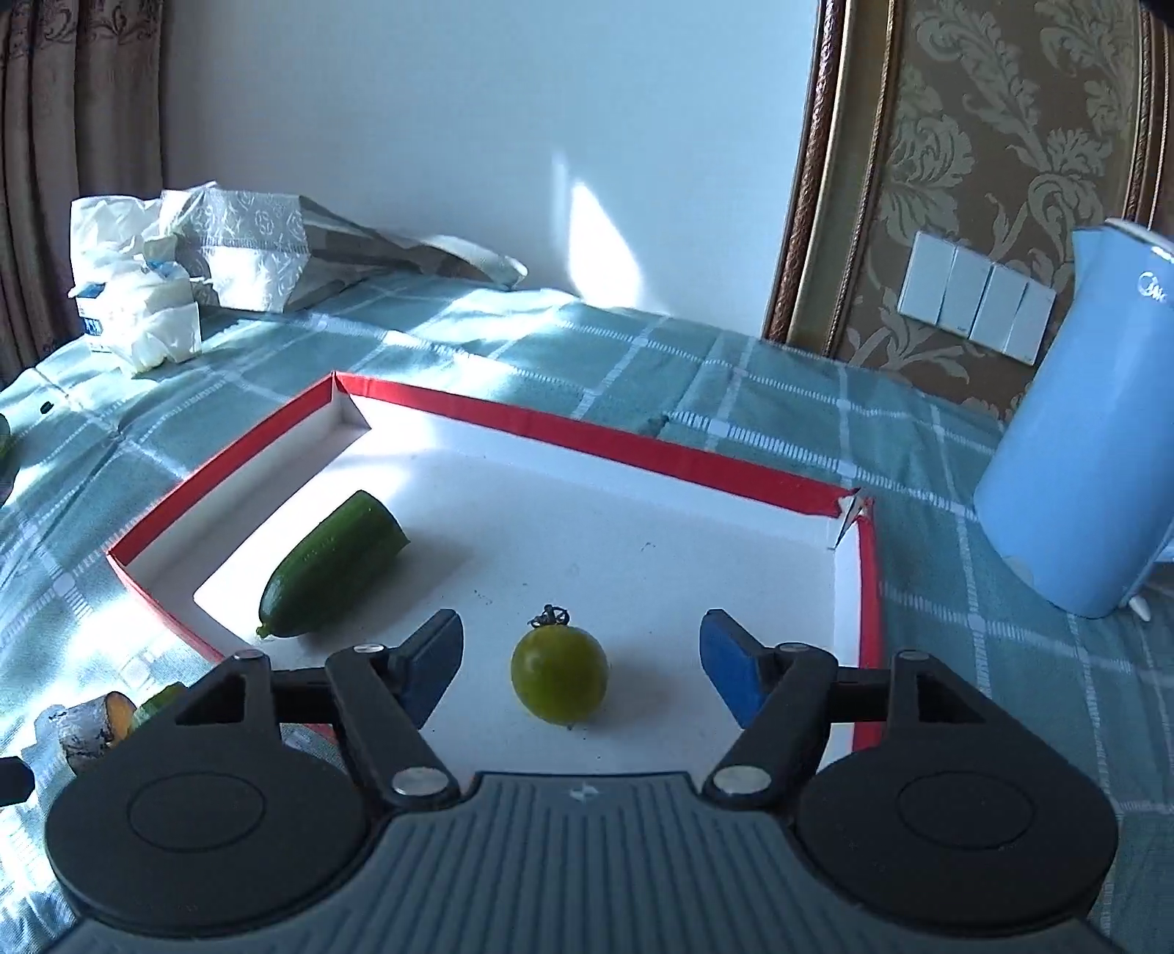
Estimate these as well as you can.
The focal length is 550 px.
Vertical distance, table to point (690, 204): 9.6 centimeters
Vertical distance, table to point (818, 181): 16.2 centimeters
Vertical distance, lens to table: 18.3 centimeters
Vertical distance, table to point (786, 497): 2.3 centimeters
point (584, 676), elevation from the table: 2.7 centimeters
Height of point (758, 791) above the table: 12.4 centimeters
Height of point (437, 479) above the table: 0.0 centimeters
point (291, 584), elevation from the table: 2.6 centimeters
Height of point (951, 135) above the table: 25.4 centimeters
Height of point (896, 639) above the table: 0.0 centimeters
